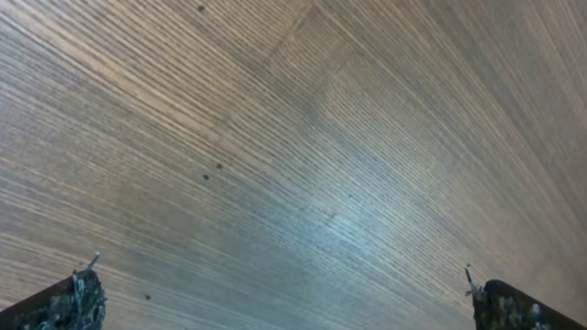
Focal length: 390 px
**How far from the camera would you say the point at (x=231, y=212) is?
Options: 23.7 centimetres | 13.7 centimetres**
23.7 centimetres

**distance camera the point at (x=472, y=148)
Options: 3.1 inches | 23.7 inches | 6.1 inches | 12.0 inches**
12.0 inches

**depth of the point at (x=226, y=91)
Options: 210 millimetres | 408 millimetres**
210 millimetres

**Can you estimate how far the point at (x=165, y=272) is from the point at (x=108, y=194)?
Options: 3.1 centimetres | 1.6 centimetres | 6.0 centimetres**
6.0 centimetres

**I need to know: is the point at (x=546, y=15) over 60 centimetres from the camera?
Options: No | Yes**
No

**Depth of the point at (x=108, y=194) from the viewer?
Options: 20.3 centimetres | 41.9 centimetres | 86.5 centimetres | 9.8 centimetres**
20.3 centimetres

